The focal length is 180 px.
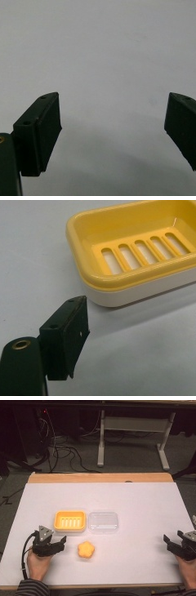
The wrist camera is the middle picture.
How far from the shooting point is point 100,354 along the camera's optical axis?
0.400 ft

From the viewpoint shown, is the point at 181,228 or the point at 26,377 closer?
the point at 26,377

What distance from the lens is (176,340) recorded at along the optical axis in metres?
0.120

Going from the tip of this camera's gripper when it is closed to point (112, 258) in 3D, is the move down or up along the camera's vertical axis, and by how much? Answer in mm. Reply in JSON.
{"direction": "up", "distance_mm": 45}

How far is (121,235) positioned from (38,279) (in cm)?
8.9

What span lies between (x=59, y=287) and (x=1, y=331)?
5.3cm

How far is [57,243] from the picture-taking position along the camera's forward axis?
199 millimetres

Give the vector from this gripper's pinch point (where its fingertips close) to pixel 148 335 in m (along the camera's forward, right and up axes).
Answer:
(0.014, 0.009, -0.020)

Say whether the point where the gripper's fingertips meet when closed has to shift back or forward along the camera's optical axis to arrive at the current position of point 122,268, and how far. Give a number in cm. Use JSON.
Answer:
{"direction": "forward", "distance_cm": 4.5}

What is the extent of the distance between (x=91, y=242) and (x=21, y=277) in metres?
0.072

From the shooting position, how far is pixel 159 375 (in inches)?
4.27

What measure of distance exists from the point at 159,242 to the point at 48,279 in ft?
0.377

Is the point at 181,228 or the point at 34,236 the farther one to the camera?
the point at 34,236

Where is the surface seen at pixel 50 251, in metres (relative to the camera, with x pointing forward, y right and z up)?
(0.192, -0.048, 0.047)

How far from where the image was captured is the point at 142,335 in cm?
12.6

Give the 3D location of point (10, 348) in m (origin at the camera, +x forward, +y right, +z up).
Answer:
(0.066, -0.030, -0.017)

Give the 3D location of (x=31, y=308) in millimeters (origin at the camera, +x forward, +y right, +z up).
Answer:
(152, -52, -8)

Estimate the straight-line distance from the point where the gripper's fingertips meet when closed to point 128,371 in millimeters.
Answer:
41

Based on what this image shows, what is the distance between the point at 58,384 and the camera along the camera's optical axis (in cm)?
11.5

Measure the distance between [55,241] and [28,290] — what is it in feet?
0.225

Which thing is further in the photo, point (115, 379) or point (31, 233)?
point (31, 233)

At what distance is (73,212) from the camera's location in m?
0.235

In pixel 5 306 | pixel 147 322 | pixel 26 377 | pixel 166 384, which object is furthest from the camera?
pixel 5 306

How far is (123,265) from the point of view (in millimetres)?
156

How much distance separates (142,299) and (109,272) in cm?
3.8

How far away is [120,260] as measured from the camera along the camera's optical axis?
161 millimetres

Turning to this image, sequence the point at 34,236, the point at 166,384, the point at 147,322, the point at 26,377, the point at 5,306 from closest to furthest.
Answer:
1. the point at 26,377
2. the point at 166,384
3. the point at 147,322
4. the point at 5,306
5. the point at 34,236
